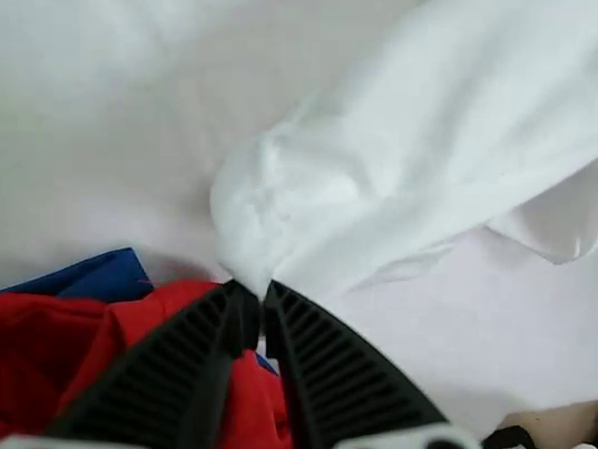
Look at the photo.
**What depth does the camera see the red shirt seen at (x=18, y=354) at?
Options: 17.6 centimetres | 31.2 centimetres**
17.6 centimetres

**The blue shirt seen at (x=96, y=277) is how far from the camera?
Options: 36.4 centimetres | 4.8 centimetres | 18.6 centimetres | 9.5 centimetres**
18.6 centimetres

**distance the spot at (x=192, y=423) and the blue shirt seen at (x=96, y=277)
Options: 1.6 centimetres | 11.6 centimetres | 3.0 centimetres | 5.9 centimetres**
11.6 centimetres

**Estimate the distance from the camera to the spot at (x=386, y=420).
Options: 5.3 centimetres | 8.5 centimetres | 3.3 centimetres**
8.5 centimetres

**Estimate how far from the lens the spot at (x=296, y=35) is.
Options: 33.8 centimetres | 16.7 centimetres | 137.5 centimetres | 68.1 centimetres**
16.7 centimetres

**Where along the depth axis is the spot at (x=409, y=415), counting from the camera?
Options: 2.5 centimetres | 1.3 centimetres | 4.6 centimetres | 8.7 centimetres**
8.7 centimetres

